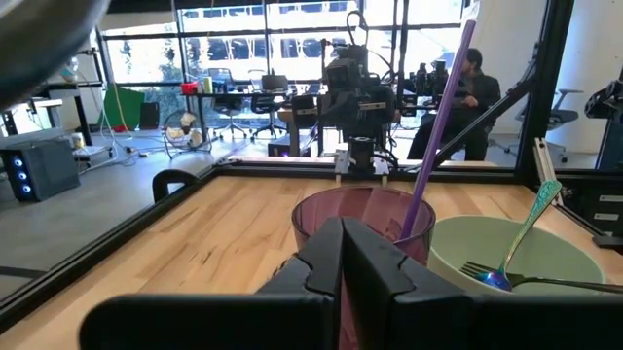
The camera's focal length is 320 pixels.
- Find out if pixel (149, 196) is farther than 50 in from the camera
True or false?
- True.
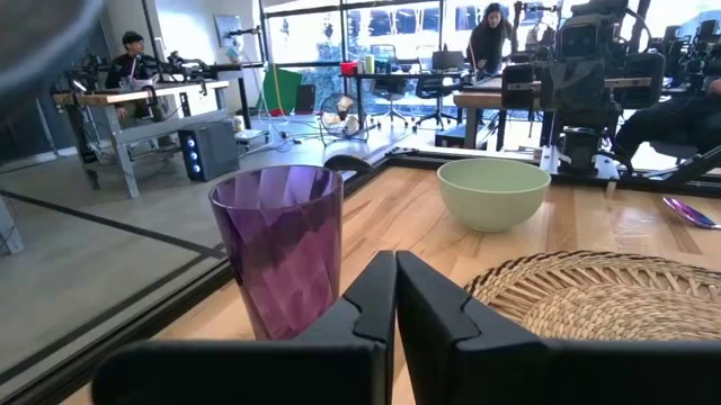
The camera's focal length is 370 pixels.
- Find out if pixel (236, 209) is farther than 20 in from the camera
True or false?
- False.
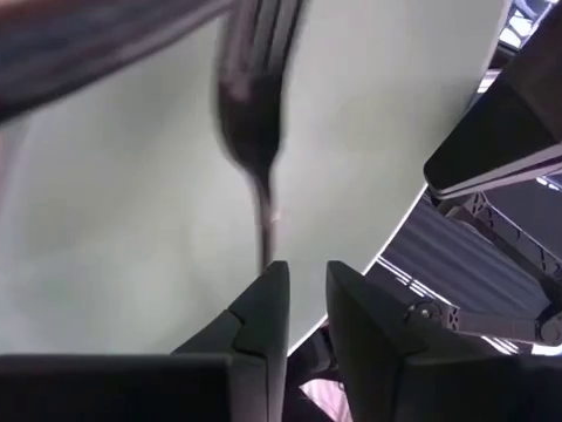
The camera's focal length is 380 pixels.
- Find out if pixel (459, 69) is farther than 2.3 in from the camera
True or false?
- True.
